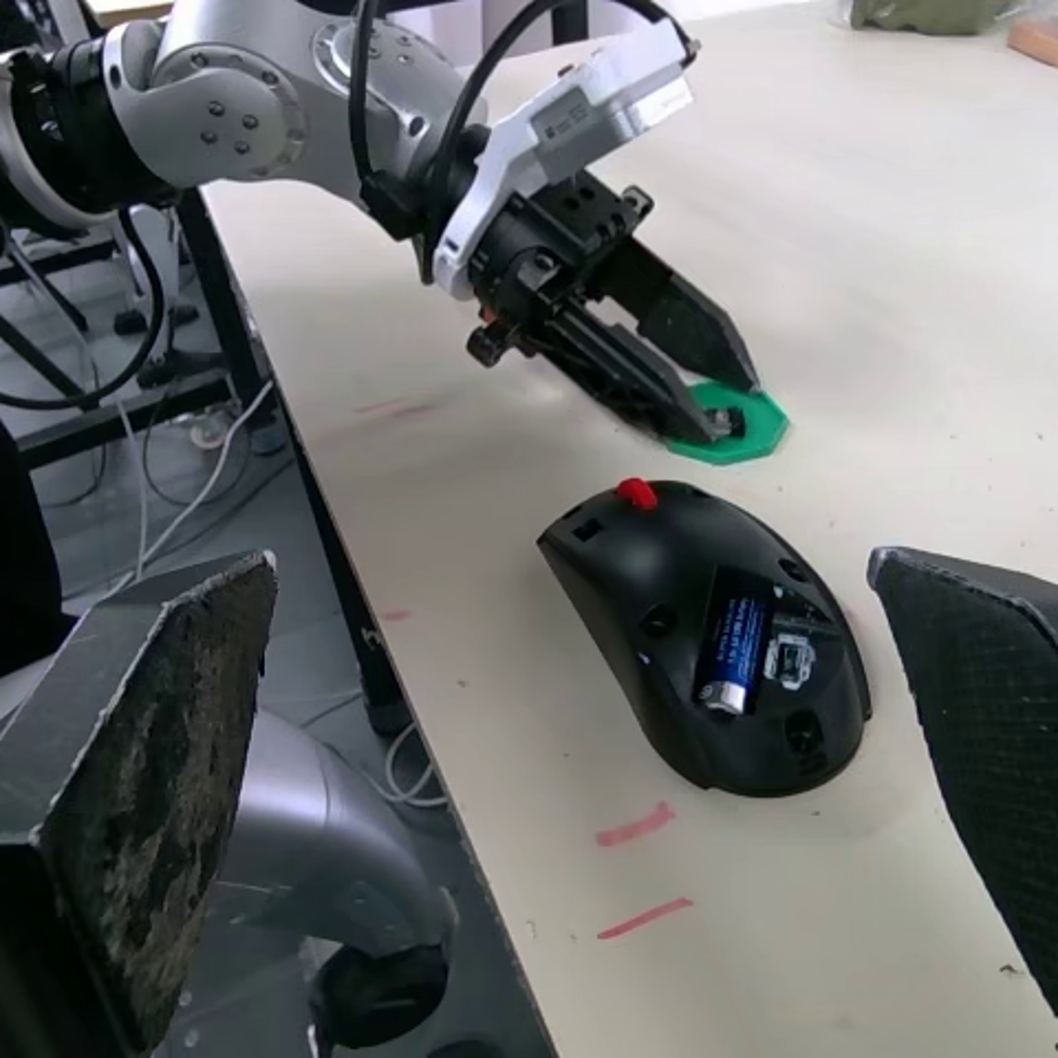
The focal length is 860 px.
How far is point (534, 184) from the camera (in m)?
0.282
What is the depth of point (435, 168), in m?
0.294
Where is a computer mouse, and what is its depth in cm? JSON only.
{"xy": [724, 638], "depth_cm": 21.2}
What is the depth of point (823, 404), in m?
0.316
